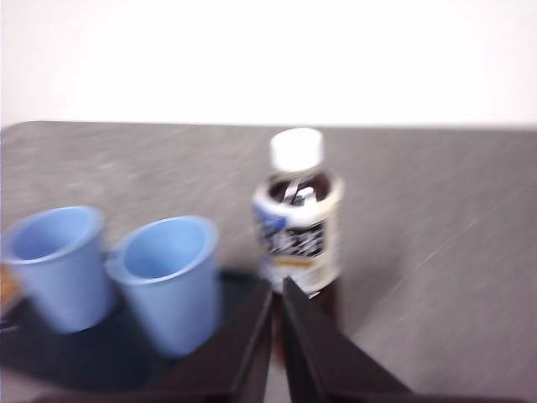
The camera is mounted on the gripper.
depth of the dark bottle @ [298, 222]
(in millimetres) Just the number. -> 245
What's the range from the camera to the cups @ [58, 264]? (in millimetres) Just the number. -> 335
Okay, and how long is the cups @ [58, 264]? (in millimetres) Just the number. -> 126
